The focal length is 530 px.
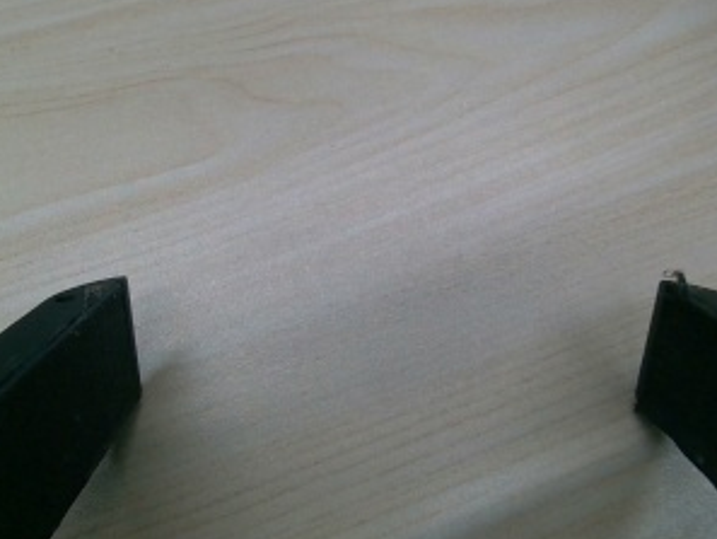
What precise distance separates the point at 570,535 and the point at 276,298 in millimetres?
67

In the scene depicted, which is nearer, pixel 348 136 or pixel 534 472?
pixel 534 472

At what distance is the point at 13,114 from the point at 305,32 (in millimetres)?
77

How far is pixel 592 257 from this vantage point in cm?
11.1

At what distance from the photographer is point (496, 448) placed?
9.4 centimetres

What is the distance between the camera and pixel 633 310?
106 mm

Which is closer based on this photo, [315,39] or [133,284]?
[133,284]

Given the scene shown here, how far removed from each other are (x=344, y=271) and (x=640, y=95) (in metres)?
0.088

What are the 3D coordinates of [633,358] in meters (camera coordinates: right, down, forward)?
(0.053, 0.017, 0.102)

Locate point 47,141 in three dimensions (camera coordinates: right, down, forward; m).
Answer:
(-0.075, -0.031, 0.123)

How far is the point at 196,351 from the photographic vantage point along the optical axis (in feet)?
0.331

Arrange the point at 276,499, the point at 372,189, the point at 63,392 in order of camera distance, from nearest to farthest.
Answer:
the point at 63,392 < the point at 276,499 < the point at 372,189

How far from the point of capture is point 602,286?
10.8 cm

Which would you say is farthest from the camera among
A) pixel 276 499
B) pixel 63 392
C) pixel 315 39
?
pixel 315 39

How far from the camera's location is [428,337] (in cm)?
10.3

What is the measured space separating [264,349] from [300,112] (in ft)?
0.197

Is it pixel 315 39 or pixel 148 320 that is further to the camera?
pixel 315 39

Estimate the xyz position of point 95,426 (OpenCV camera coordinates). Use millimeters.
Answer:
(-38, 23, 74)

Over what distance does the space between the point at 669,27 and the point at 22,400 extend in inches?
6.61

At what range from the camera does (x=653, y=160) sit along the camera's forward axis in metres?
0.122

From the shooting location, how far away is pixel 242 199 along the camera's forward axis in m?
0.116

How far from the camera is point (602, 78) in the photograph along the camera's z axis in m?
0.134

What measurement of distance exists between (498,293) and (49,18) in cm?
14.1
